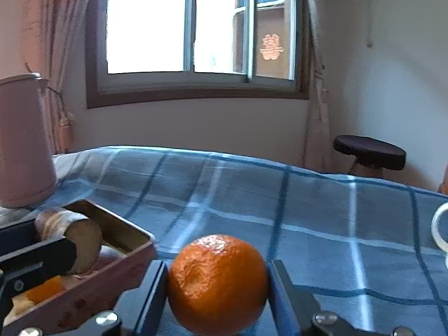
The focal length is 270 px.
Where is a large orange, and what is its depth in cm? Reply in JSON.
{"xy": [218, 283], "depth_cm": 9.9}
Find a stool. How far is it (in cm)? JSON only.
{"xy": [372, 156], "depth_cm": 172.5}
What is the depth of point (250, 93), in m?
1.739
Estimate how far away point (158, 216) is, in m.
0.370
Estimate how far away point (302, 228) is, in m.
0.339
